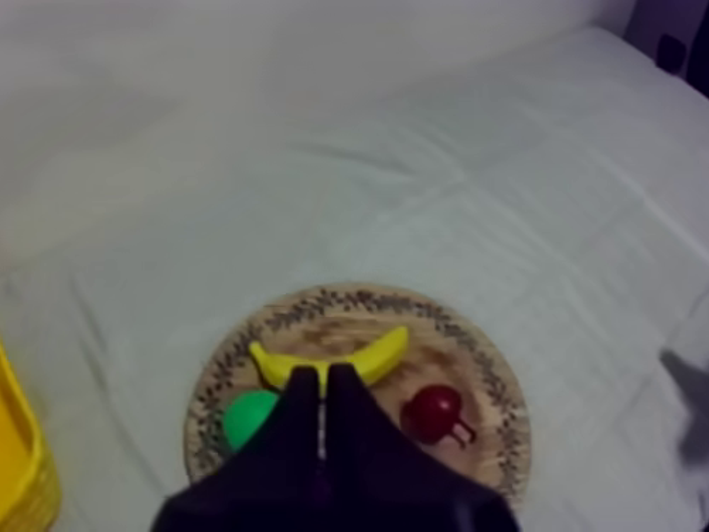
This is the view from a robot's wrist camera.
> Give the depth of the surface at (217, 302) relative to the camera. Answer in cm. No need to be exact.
The depth is 57 cm.
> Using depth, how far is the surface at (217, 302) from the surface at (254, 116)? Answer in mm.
Best guess: 262 mm.
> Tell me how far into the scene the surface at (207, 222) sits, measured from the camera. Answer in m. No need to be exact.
Estimated at 0.64 m.
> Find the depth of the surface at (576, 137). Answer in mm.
The depth is 831 mm.
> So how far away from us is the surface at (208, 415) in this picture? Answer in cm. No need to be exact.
That's 49 cm.
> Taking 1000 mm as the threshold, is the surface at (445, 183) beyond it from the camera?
No.
